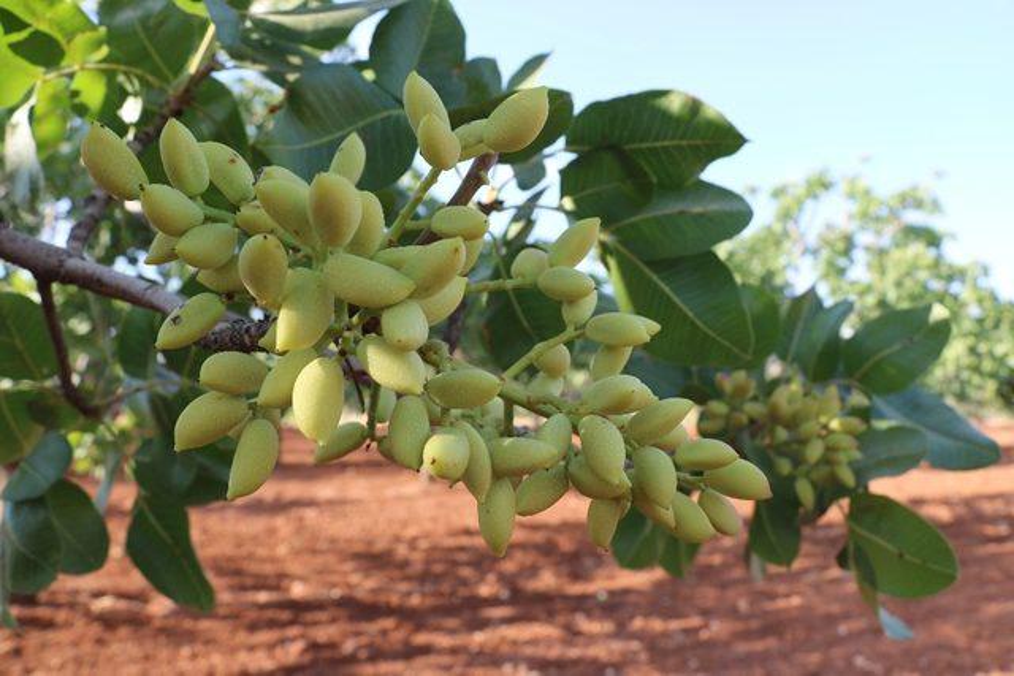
Does the fruit stem near (541, 352) lie beyond 100 centimeters of the camera? Return a boolean.
False
Does the unripe green pistachio near (365, 281) lie beyond 20 centimeters of the camera? Return a boolean.
True
Does the pistachio cluster near (392, 320) lie beyond 50 centimeters of the camera? Return a boolean.
False
Does the spot at pixel (632, 171) lie beyond 70 centimeters of the camera? Return a boolean.
False
Does the spot at pixel (11, 22) lie beyond 90 centimeters of the camera? Return a boolean.
False
